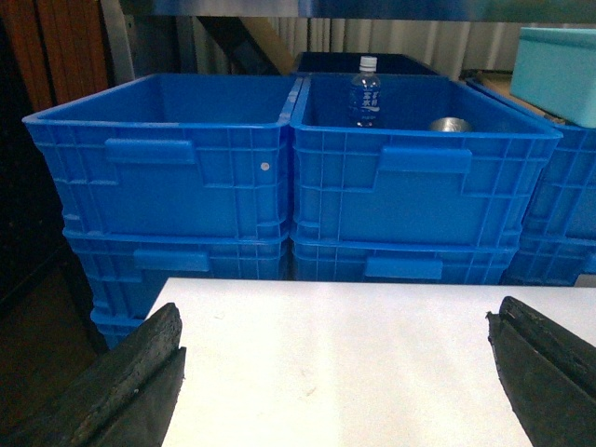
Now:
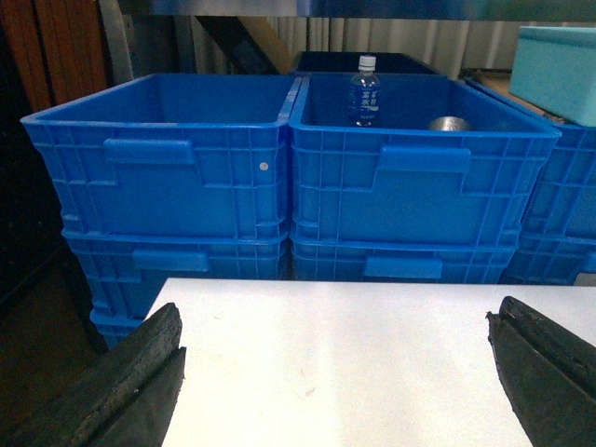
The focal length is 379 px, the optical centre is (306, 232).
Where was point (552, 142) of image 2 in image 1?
[553, 144]
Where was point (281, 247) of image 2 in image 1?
[282, 247]
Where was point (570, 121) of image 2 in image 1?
[571, 122]
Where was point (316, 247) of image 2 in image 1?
[316, 247]
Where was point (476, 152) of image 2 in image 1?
[477, 153]
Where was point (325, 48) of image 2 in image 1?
[326, 49]
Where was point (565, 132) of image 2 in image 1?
[566, 133]
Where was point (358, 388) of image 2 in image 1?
[358, 389]
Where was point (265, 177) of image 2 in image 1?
[267, 177]
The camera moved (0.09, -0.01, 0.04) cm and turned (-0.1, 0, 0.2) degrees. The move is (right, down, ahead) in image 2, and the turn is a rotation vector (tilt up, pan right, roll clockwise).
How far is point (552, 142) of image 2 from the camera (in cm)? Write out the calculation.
In image 1: (553, 144)
Lens distortion: small
Corrected for the turn = (553, 144) rotated by (0.1, 0, -0.2) degrees = (553, 142)
Shift in x = 553 − 552 = 1 px, too small to triangulate
Estimated depth ≈ 43.8 cm
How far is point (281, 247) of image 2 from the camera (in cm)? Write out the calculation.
In image 1: (282, 247)
Lens distortion: small
Corrected for the turn = (282, 247) rotated by (0.1, 0, -0.2) degrees = (282, 246)
Shift in x = 282 − 281 = 1 px, too small to triangulate
Estimated depth ≈ 52.6 cm
